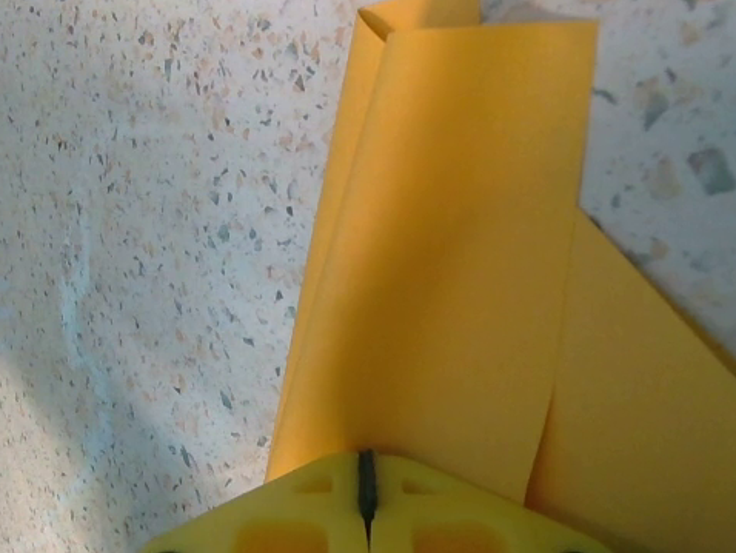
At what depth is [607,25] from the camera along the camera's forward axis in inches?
2.41

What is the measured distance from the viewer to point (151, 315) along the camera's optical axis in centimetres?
14.2

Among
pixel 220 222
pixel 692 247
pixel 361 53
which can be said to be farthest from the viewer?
pixel 220 222

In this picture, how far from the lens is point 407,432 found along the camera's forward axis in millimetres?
83

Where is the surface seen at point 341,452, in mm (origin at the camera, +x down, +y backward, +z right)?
(26, -89, -4)

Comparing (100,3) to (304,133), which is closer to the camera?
(304,133)

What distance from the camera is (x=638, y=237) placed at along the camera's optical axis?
0.206 ft

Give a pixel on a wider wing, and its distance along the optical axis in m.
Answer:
(669,458), 0.063 m

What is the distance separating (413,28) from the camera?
77mm

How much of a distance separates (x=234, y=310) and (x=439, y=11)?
0.223 feet

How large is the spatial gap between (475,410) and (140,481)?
4.72 inches

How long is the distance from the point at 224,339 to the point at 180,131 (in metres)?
0.043

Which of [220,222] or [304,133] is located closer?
[304,133]

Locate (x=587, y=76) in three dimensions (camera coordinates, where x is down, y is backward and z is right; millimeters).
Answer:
(-21, -64, 23)

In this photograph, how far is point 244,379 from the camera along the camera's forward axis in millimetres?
119

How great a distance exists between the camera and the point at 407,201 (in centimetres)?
7.7

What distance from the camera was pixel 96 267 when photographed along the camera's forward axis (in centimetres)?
16.0

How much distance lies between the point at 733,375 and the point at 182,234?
0.102 m
